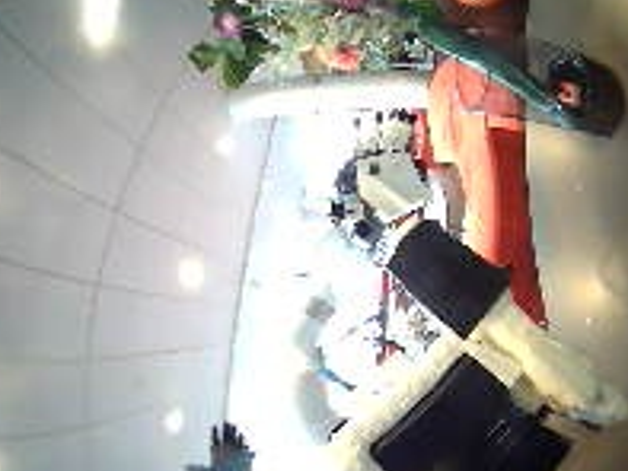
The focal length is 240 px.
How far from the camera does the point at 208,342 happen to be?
9.110ft

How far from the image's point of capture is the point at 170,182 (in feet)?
6.844

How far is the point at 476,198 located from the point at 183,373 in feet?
9.972

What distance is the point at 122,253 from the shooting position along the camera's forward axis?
1.558 meters

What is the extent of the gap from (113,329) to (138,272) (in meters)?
0.528

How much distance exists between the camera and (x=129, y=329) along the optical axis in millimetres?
1576

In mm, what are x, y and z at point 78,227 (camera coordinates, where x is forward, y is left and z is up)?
(1162, 1563, 54)

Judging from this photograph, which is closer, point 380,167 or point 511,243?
point 380,167

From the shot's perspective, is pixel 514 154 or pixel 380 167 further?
pixel 514 154

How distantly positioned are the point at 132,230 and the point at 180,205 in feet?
2.191

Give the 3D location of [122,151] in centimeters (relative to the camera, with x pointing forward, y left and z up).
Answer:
(148.4, 148.4, 66.7)

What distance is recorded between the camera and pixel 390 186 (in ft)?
1.200

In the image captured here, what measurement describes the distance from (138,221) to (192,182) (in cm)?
86.9

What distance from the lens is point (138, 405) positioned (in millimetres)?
1530

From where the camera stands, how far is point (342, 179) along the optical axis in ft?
1.408

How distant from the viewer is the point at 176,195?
2.200m

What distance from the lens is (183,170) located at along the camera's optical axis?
2266 millimetres

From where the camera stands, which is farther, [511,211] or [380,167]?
[511,211]

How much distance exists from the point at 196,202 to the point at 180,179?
0.355m

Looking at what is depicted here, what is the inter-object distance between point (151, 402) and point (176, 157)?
2.458 m

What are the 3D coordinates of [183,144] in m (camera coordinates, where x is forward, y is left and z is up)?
(2.214, 1.354, 0.955)
